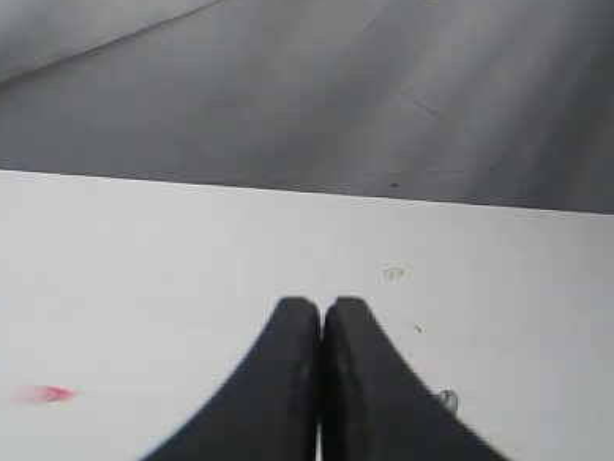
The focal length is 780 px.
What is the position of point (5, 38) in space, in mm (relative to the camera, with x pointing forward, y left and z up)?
(886, 346, 220)

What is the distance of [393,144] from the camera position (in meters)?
0.949

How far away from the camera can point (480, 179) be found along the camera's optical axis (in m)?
0.964

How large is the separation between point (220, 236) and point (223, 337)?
13.0 cm

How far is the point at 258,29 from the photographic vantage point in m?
0.888

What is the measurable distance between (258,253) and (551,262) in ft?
0.733

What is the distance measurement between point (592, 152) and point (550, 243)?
0.370 m

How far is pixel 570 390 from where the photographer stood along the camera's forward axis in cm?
46.6

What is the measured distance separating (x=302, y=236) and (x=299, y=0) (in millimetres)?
373

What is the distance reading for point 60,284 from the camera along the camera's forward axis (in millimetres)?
530

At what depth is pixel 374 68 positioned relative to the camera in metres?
0.907

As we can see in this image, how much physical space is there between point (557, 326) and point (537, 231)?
13.3cm

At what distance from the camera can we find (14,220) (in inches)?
23.90

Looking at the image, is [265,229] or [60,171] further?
[60,171]

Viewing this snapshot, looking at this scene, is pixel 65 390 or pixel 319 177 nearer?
pixel 65 390

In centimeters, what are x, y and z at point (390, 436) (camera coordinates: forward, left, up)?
(7.8, -0.8, -2.0)

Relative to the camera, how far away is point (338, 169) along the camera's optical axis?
0.967 meters

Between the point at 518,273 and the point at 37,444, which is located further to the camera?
the point at 518,273

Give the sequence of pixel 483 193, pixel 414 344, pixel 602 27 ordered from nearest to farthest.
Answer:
pixel 414 344 < pixel 602 27 < pixel 483 193

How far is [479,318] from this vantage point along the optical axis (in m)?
0.525

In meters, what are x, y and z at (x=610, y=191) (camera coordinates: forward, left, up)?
(0.962, -0.374, 0.048)

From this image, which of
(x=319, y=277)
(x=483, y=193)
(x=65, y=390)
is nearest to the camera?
(x=65, y=390)

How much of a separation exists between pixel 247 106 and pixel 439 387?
0.551 meters
